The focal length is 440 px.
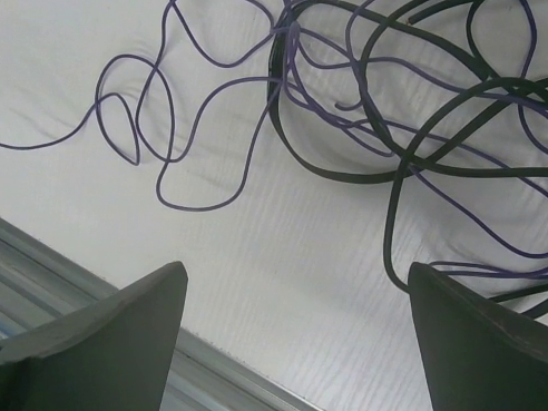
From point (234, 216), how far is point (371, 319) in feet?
0.33

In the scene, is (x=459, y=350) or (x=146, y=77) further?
(x=146, y=77)

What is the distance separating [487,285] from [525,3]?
0.13 meters

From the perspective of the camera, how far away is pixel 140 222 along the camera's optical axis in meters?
0.29

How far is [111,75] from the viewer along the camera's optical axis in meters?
0.28

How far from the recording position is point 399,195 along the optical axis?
21.6 cm

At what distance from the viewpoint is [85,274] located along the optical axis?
32.6 cm

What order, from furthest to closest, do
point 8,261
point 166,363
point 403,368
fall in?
point 8,261 → point 403,368 → point 166,363

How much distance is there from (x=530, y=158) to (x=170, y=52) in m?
0.20

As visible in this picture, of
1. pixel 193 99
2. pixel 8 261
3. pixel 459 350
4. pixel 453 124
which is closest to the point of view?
pixel 459 350

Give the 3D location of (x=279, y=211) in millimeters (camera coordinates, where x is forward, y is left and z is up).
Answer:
(248, -3, -3)

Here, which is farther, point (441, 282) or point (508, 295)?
point (508, 295)

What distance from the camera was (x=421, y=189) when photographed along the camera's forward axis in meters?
0.21

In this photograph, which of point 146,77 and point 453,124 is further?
point 146,77

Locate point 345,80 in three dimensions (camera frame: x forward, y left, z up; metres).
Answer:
(0.219, -0.036, 0.063)

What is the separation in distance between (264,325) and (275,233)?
6.1 centimetres

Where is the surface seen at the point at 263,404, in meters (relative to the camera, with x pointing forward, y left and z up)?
(0.283, 0.007, -0.132)

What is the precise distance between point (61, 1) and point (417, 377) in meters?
0.31

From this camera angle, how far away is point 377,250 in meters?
0.23

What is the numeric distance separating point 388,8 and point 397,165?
0.07m

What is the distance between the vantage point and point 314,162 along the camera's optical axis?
23.4 centimetres

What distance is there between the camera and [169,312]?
5.34 inches

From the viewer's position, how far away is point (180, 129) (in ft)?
0.87
